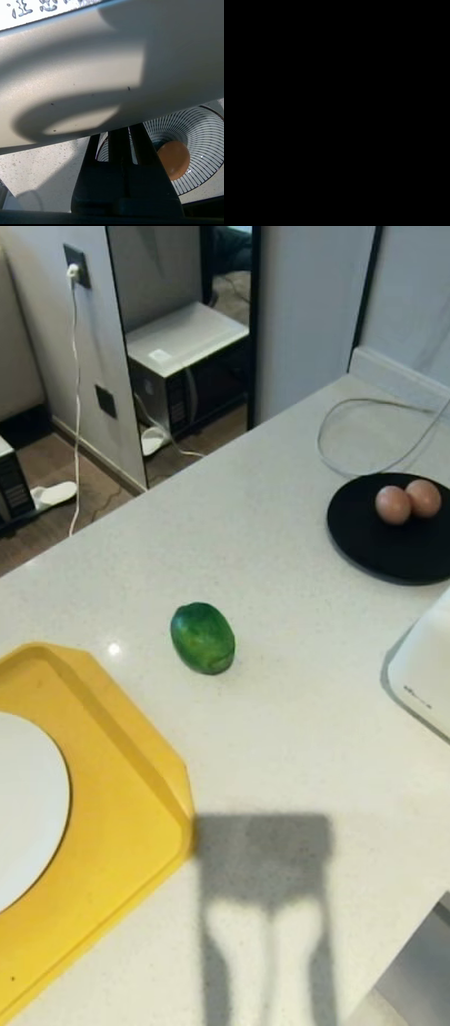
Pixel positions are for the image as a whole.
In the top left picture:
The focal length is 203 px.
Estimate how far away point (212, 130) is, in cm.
26.2
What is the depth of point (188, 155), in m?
0.26
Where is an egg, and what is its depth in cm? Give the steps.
Pixel: (173, 159)
Edges: (167, 142), (183, 174)
Span in the image = sqrt((183 - 167)^2 + (174 - 142)^2) = 36 px
Real span: about 4.5 cm
Depth = focal length * real span / span in the image = 203 * 4.5 / 36 = 25.4 cm
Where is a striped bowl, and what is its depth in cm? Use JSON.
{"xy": [210, 133], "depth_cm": 26.6}
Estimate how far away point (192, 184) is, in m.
0.31
